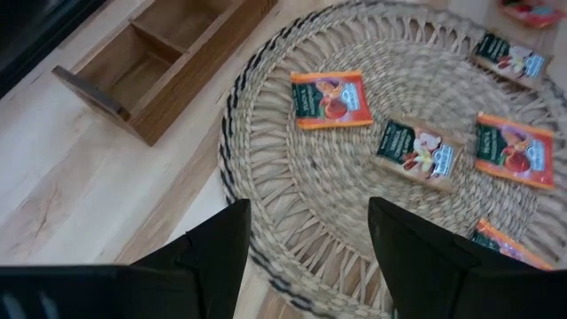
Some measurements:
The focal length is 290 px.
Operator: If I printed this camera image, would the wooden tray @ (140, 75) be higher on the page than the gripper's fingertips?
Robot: yes
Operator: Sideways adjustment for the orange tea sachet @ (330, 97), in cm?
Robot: right by 3.4 centimetres
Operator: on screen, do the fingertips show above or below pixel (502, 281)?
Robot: above
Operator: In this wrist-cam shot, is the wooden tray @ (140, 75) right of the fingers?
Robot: no
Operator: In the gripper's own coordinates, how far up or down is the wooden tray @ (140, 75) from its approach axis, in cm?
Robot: up by 3.9 centimetres
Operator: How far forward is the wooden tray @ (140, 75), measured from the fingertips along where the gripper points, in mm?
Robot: approx. 205 millimetres
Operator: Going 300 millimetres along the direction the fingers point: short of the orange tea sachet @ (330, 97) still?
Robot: no
